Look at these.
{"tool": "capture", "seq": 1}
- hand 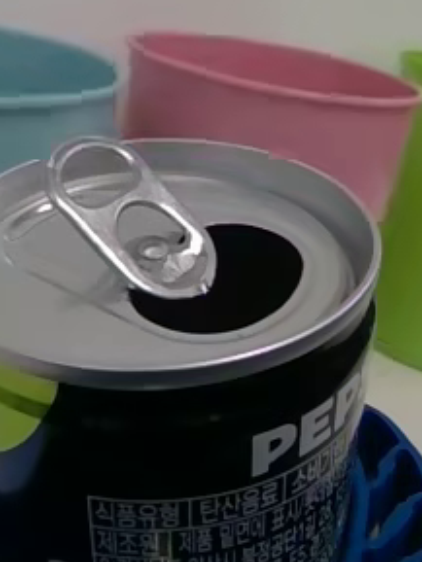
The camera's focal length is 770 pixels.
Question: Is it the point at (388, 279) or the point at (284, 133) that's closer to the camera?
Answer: the point at (284, 133)

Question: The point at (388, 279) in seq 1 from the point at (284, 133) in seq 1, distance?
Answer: 27.2 cm

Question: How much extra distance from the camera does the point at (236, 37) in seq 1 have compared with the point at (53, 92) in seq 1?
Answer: 11.5 cm

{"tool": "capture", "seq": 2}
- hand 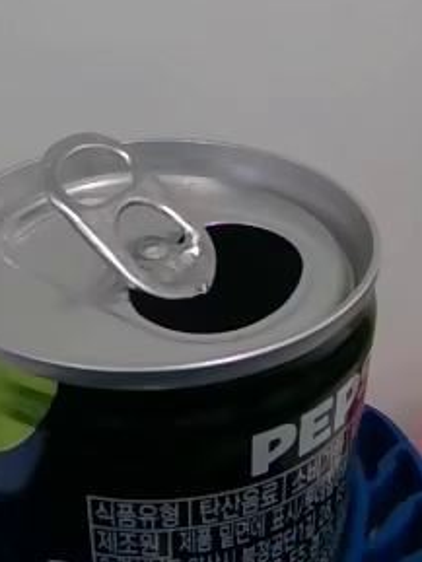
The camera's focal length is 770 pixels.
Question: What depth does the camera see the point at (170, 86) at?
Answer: 26.5 cm

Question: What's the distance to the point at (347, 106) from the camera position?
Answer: 30.0 cm

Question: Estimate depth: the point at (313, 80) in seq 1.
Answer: 48.1 cm

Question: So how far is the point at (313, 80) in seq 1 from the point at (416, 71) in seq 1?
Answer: 11.1 cm

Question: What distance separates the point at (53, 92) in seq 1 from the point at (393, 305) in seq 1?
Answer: 34.0 cm

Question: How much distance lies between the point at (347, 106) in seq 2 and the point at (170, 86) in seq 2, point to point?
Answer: 7.7 cm

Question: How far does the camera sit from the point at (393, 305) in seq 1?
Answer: 60.0 cm

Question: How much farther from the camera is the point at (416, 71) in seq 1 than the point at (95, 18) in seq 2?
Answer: 30.1 cm

